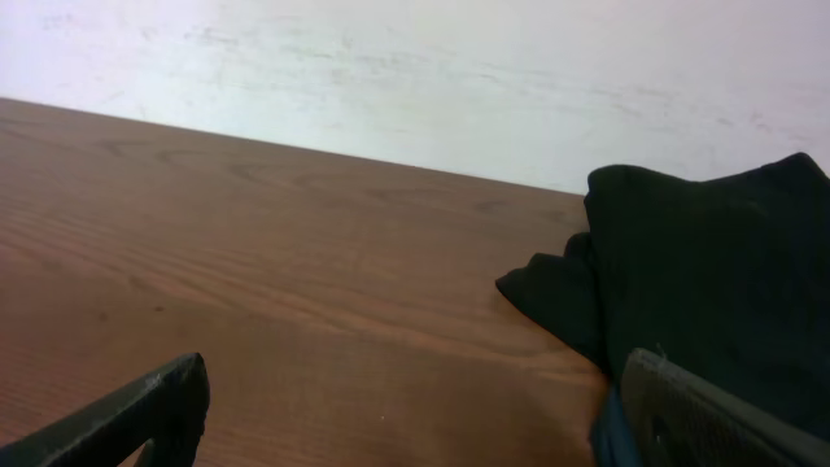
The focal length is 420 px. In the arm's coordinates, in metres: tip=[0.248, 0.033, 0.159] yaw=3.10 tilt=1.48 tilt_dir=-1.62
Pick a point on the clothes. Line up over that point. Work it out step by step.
Clothes: at (726, 280)
Where the gripper would land: below the picture
Offset right in the picture ≈ 0.275 m
Offset up in the picture ≈ 0.225 m
Picture right, in the arm's axes = (cos(yaw), sin(yaw)) = (cos(3.10), sin(3.10)) = (-0.999, 0.042)
Picture up, in the arm's axes = (-sin(yaw), cos(yaw)) = (-0.042, -0.999)
Move = offset right * picture right + offset up * picture up = 0.275 * (-0.999, 0.042) + 0.225 * (-0.042, -0.999) = (-0.284, -0.213) m
Goal = tip + move = (0.248, 0.033) + (-0.284, -0.213) = (-0.036, -0.180) m
Length of the move = sqrt((-0.284)^2 + (-0.213)^2) = 0.355 m
Lined up before moving (within 0.02 m)? 0.355 >= 0.02, so no
